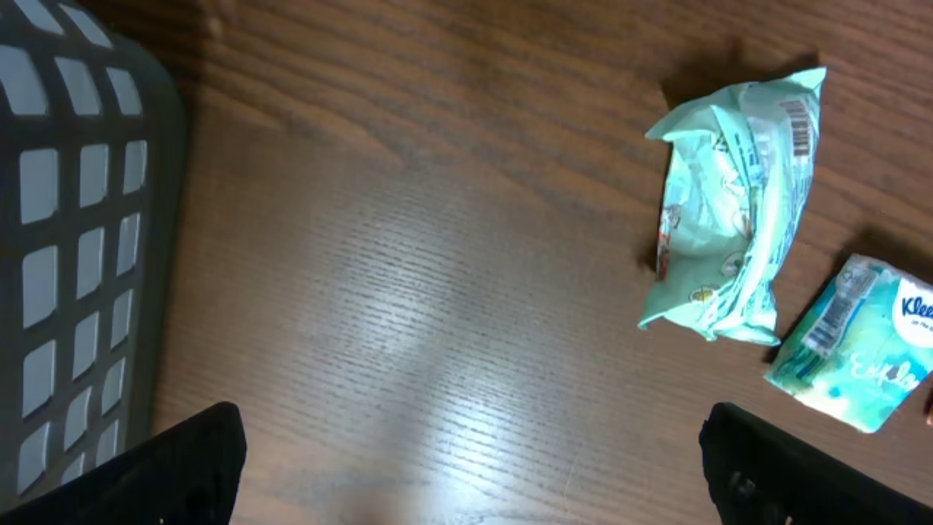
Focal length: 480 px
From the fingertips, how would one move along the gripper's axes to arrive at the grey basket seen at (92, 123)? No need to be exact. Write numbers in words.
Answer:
thirteen centimetres to the left, four centimetres up, nine centimetres forward
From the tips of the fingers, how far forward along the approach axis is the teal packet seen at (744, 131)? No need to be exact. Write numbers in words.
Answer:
twelve centimetres
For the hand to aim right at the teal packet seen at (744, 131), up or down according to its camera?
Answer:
up
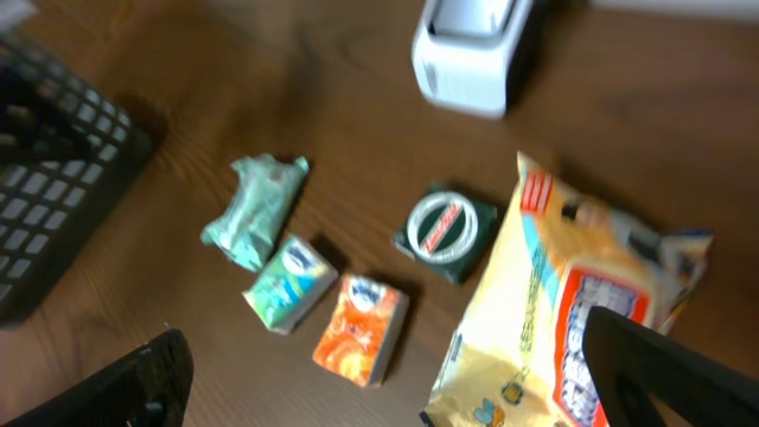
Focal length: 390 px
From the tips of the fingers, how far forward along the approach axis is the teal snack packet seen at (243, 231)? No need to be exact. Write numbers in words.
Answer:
twenty-six centimetres
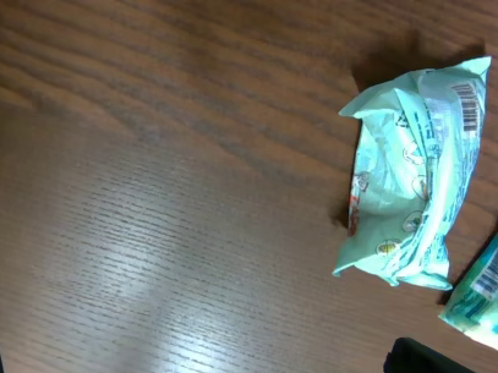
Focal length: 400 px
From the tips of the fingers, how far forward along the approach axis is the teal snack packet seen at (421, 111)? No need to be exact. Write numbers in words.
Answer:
eleven centimetres
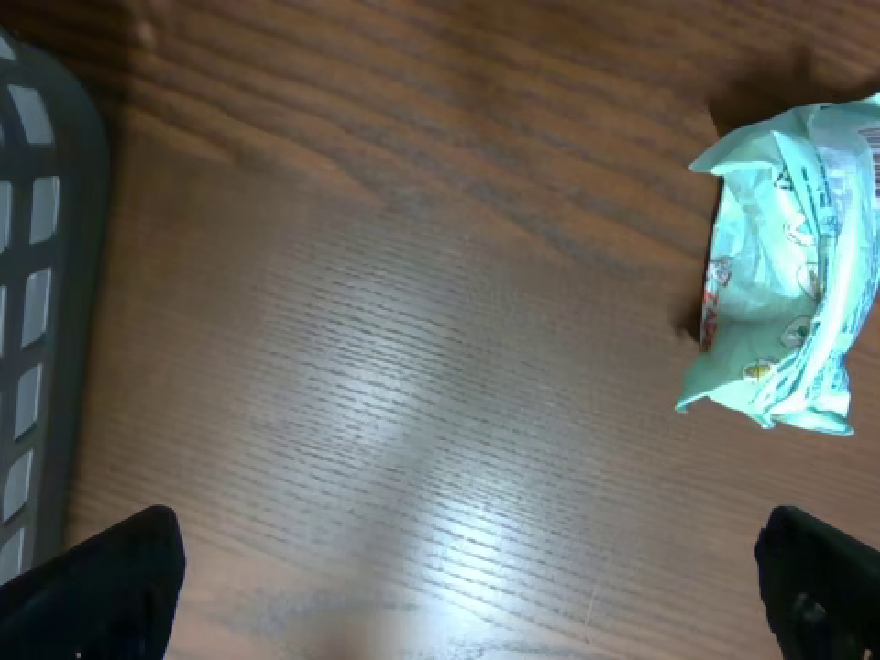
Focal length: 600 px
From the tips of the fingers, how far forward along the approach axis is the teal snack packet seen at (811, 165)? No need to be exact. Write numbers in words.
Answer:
twelve centimetres
